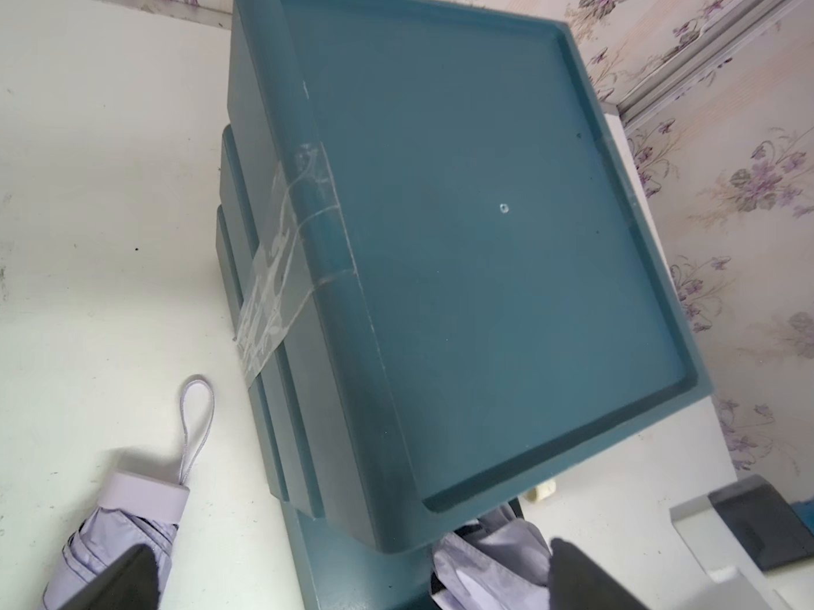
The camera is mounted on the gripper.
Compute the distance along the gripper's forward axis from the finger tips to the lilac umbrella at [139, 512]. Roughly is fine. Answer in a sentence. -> Projected onto the approach axis, the distance from the fingertips to the lilac umbrella at [139, 512] comes to 5 in.
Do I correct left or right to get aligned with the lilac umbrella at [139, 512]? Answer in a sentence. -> With the gripper as reference, the lilac umbrella at [139, 512] sits to the left.
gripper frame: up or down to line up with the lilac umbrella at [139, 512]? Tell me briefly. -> Go down.
